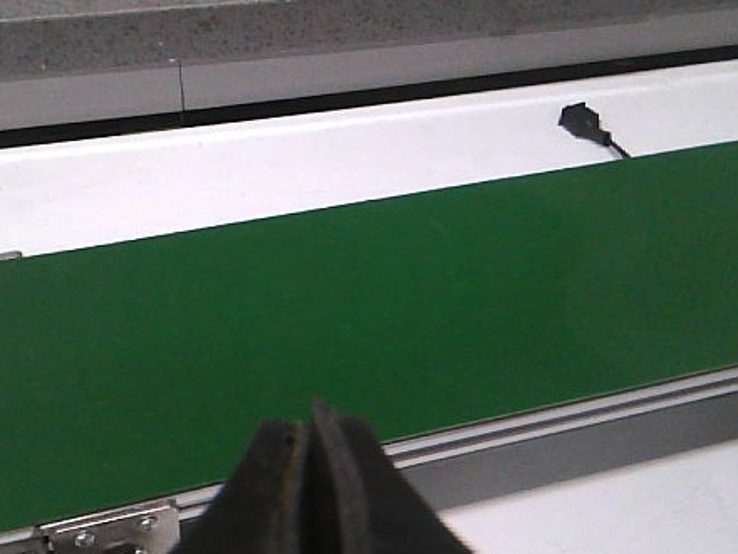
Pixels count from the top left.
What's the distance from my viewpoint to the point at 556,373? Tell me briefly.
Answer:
Somewhere near 14.9 inches.
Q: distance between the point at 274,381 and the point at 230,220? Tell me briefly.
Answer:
Just about 7.7 inches.
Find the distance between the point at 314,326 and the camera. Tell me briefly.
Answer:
Roughly 15.3 inches from the viewpoint.
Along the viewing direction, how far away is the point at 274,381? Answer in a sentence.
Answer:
The point at 274,381 sits about 14.3 inches away.
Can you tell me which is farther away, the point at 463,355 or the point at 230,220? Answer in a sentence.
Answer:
The point at 230,220 is further.
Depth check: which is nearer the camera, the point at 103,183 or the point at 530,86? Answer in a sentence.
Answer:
It's the point at 103,183.
